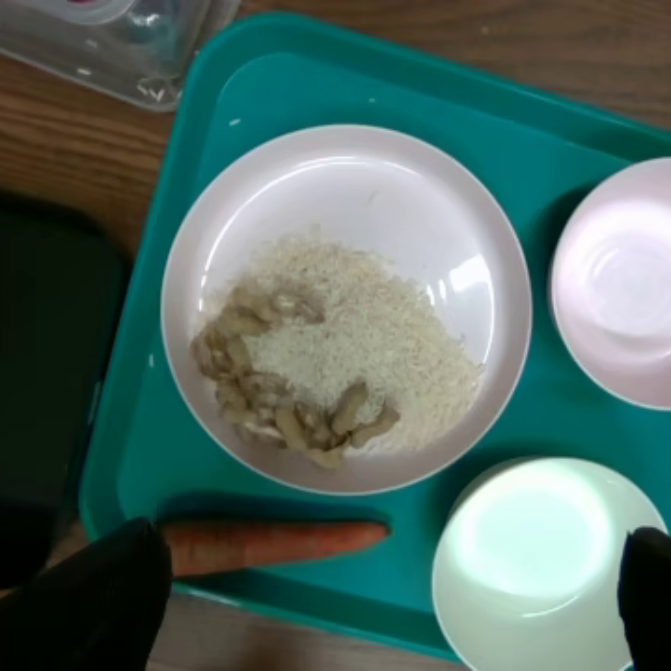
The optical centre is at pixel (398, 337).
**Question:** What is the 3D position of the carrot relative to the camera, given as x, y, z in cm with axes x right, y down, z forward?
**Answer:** [-9.1, 10.5, 30.2]

